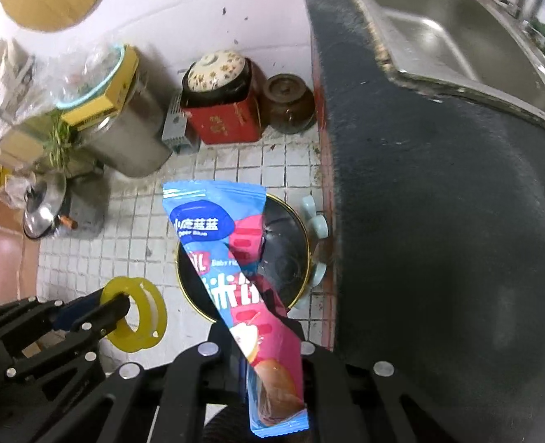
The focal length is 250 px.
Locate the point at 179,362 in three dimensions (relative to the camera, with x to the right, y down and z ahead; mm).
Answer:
(-29, 45, 68)

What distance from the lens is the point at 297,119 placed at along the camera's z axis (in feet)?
3.023

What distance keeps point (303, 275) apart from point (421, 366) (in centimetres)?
30.2

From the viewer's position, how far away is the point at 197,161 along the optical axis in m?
1.078

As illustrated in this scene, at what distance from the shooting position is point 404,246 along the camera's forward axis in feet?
0.464

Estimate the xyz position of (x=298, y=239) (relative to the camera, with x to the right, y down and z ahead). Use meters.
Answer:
(0.047, 0.032, 0.447)

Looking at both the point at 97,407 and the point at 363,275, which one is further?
the point at 363,275

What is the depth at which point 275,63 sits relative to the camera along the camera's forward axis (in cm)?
90.8

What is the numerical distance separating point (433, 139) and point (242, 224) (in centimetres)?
15.8

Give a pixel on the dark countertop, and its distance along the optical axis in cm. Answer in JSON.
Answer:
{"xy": [460, 237], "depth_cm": 13.7}

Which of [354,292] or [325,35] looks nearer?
[354,292]

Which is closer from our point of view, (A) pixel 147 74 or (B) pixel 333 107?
(B) pixel 333 107

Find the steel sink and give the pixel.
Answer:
[460, 38]

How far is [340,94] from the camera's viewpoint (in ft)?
0.578

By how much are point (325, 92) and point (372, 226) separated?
0.366 feet

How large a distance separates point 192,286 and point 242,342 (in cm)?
40.4

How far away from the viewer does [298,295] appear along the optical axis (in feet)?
1.330

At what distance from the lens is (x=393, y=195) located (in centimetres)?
15.0

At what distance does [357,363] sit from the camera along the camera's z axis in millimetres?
127
